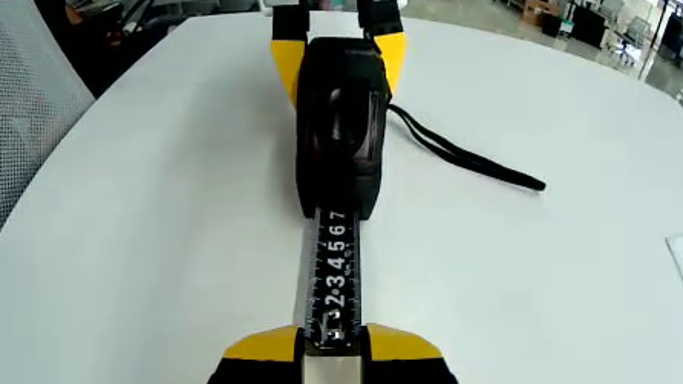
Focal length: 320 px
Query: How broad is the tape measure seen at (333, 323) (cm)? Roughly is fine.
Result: 2 centimetres
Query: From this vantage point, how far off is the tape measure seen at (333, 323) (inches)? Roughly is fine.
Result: 5 inches
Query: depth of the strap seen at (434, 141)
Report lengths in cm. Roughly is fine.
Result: 24 centimetres
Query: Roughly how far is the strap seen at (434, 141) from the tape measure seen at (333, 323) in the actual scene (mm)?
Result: 163 millimetres
